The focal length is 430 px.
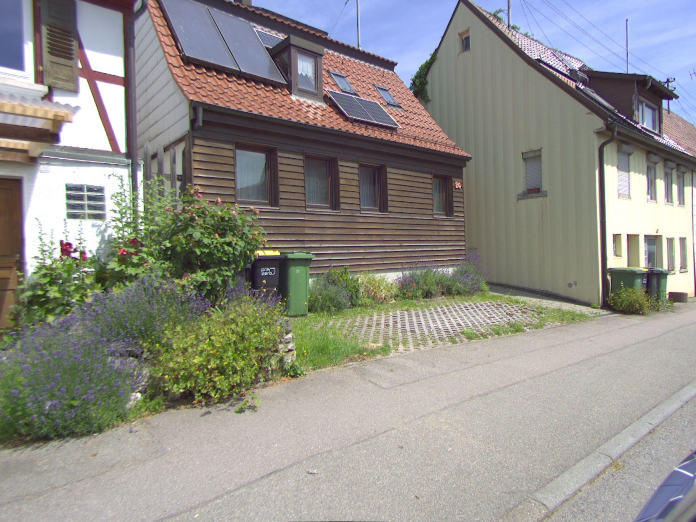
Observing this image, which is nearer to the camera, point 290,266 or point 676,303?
point 290,266

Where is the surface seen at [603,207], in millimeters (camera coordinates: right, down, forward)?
(6332, -1279, 10824)

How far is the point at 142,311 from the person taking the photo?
3.61m

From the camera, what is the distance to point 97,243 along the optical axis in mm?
6029

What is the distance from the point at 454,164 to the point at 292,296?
6475 mm

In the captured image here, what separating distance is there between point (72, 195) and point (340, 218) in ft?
15.3

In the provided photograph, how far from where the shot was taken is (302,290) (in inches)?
289

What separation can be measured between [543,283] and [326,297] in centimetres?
715

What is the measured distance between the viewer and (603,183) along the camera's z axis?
1078 centimetres

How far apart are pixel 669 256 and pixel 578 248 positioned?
17.6 feet

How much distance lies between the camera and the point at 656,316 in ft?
31.9

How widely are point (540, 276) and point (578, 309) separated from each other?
210 centimetres

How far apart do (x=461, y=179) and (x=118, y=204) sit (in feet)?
28.2

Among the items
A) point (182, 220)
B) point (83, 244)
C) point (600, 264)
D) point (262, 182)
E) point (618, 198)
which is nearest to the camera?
point (182, 220)

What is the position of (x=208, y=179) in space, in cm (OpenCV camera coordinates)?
(-227, -128, 698)

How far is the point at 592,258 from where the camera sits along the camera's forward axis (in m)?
10.9

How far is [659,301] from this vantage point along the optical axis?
37.1 ft

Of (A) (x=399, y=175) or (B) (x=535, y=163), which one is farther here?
(B) (x=535, y=163)

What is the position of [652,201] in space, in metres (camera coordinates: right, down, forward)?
(9.18, -1.74, 13.17)

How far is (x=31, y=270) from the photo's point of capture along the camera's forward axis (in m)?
5.29

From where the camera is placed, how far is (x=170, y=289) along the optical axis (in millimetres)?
3953

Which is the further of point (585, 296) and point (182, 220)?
point (585, 296)

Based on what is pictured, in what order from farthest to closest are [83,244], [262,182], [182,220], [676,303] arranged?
[676,303]
[262,182]
[83,244]
[182,220]
